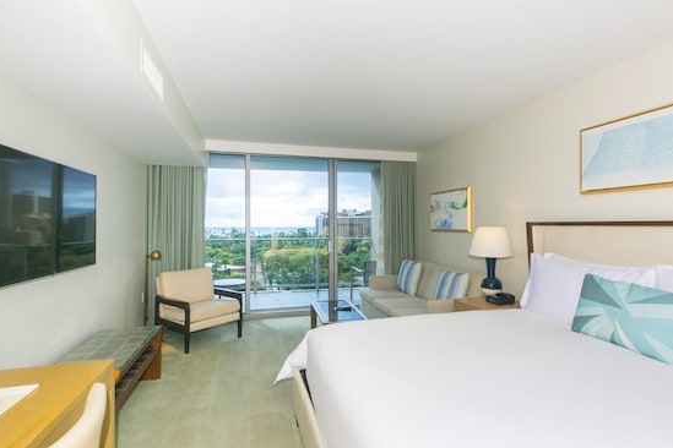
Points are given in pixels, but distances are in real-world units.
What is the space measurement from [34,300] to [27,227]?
578mm

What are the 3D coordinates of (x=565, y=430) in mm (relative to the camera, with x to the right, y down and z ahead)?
(745, 669, 1064)

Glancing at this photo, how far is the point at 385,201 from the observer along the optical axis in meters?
5.38

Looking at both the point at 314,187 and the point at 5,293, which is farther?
the point at 314,187

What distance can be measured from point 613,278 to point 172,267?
476 cm

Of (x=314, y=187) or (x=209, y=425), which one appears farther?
(x=314, y=187)

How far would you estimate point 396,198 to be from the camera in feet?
17.7

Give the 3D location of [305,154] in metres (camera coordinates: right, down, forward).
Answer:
(-0.45, -1.04, 5.03)

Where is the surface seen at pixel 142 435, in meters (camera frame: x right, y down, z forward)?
(-1.25, 1.37, 2.23)

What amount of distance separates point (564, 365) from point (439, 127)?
10.2ft

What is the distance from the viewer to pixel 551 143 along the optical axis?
292 centimetres

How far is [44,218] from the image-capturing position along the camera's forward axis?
208 cm

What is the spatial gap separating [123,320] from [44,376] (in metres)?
2.70

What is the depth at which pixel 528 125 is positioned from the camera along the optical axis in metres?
3.16

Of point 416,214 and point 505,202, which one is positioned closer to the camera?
point 505,202

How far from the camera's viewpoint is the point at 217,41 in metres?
2.16

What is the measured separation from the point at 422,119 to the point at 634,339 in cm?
278

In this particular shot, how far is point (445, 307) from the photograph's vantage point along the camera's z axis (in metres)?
3.31

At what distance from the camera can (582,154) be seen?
8.53ft

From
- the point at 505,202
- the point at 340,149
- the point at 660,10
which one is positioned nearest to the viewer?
the point at 660,10

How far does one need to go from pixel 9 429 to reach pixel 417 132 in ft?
13.8

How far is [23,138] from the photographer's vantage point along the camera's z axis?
2046 mm

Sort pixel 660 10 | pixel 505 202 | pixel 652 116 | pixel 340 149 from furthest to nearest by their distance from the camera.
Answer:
pixel 340 149 > pixel 505 202 > pixel 652 116 > pixel 660 10
